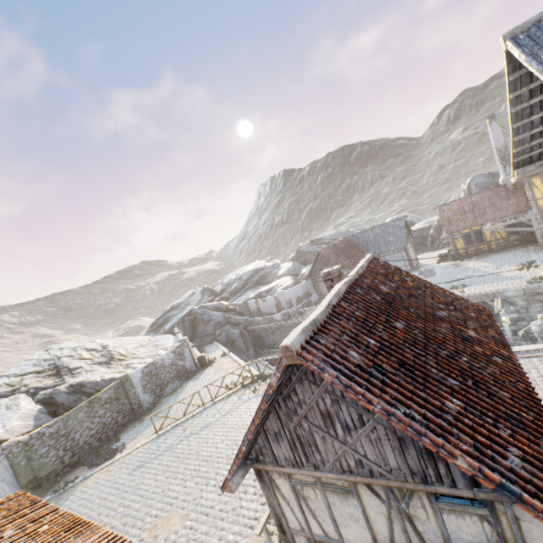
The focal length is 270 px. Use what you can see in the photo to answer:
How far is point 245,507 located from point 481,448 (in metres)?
8.43

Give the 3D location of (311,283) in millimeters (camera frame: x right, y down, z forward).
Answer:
(4996, 1525, 33656)

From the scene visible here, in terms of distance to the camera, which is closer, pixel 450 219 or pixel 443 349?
pixel 443 349

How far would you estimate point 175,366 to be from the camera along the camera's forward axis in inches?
912

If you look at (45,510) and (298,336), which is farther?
(45,510)

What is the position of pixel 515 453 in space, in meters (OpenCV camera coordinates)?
(3.39, 2.53, 3.77)

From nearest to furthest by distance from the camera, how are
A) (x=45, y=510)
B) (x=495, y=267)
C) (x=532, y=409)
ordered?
1. (x=532, y=409)
2. (x=45, y=510)
3. (x=495, y=267)

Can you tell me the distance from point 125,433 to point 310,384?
18.4m

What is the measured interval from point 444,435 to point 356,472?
2147 mm

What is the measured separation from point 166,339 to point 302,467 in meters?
29.8

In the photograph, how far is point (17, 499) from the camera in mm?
8609

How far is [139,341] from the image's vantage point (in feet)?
113

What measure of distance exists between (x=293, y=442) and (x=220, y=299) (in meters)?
37.5

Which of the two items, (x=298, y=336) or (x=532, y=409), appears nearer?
(x=298, y=336)

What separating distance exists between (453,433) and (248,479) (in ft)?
29.6

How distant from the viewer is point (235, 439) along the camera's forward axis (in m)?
12.7

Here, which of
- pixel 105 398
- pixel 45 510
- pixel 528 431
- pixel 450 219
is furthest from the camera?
pixel 450 219

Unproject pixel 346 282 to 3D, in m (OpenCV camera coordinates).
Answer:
(1.99, 0.30, 7.20)

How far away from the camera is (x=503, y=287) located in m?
17.8

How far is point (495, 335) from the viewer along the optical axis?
24.2ft

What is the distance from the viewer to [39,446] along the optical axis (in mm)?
15109

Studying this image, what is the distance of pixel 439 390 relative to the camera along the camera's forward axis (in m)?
4.46

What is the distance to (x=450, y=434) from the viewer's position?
148 inches
